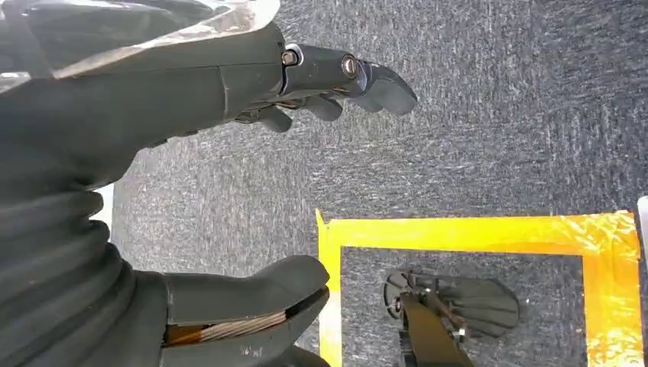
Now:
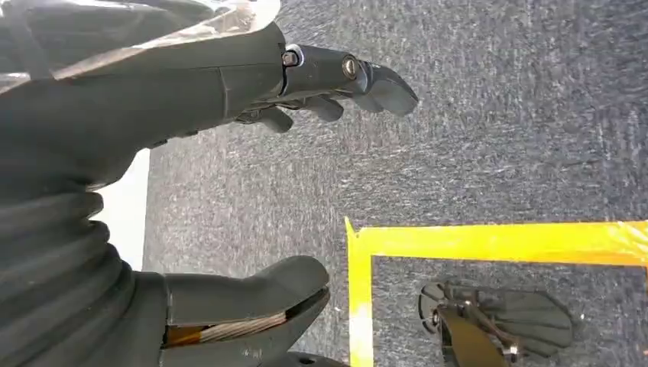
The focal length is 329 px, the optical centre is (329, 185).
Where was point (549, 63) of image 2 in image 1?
[507, 67]
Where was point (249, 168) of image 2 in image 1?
[221, 159]
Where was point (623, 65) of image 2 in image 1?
[569, 73]
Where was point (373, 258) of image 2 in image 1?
[342, 248]
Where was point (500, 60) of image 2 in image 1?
[463, 62]
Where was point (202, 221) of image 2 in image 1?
[173, 212]
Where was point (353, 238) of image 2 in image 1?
[323, 229]
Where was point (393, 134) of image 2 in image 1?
[362, 129]
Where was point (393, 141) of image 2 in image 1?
[363, 136]
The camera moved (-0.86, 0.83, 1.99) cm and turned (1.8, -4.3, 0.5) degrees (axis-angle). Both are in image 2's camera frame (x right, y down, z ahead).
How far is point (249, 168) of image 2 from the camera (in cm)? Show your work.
In image 1: (221, 159)
Lens distortion: small
With the camera's turn undone = (221, 159) rotated by (-1.8, 4.3, -0.5) degrees = (248, 171)
Parallax in y = 171 - 168 = 3 px, too small to triangulate
Depth ≈ 99.6 cm
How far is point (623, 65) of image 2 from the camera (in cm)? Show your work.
In image 1: (569, 73)
Lens distortion: small
With the camera's turn undone = (569, 73) rotated by (-1.8, 4.3, -0.5) degrees = (605, 76)
Parallax in x = 605 - 623 = -18 px
Pixels from centre = 605 - 329 = 276 px
Depth = (focal length · move right - pixels from centre · move ahead) / parallax = (329 · (-0.86) - 276 · 1.99) / (-18) = (-282.94 - 549.24) / (-18) = -832.18 / (-18) = 46.2 cm
